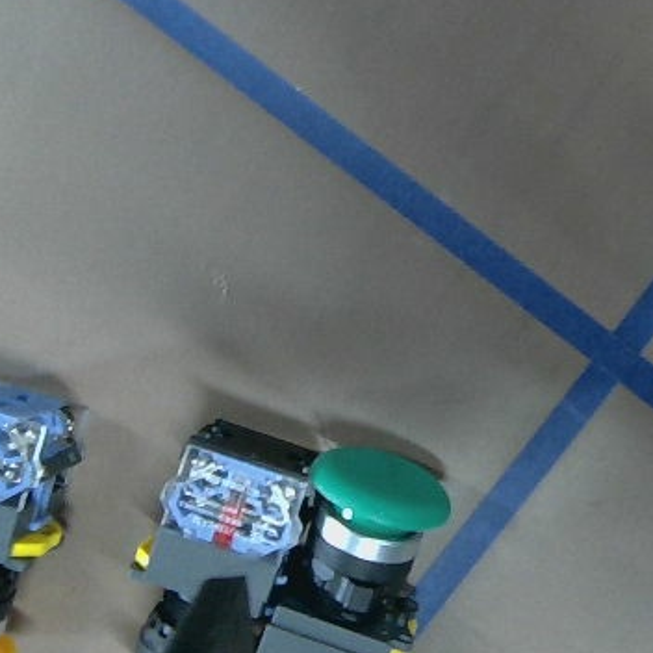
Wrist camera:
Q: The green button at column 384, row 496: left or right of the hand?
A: Left
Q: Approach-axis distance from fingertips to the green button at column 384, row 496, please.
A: ~2.1 inches
